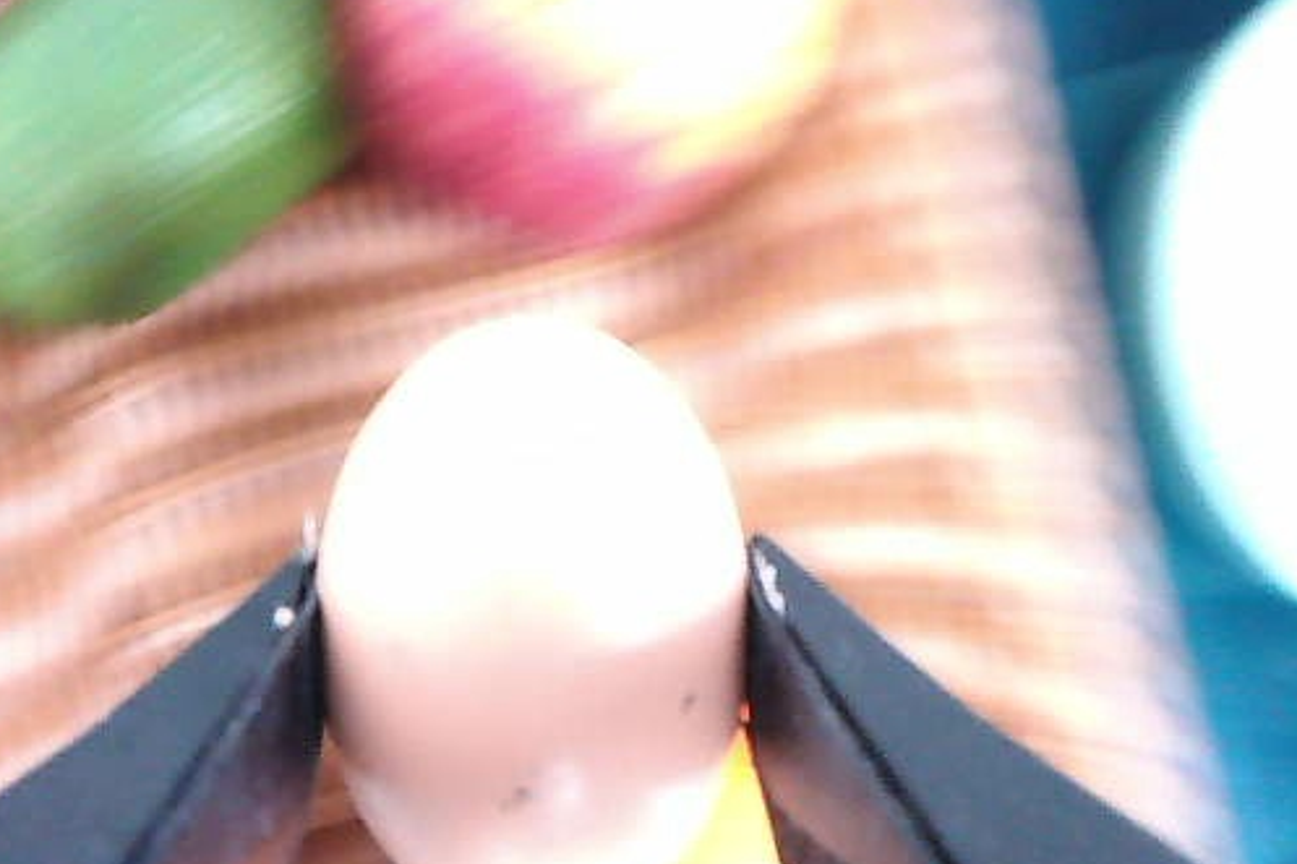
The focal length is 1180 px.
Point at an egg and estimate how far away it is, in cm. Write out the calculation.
Pixel: (531, 539)
Opposite edges: (324, 619), (742, 619)
Apparent size = 742 - 324 = 418 px
Real size ≈ 3.7 cm
Distance from the camera = focal length * real size / apparent size = 1180 * 3.7 / 418 = 10.4 cm
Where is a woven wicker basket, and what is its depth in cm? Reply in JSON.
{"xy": [9, 518], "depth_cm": 22.0}
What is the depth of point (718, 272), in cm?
23.0
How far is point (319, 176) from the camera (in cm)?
22.1
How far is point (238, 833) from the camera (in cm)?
9.1
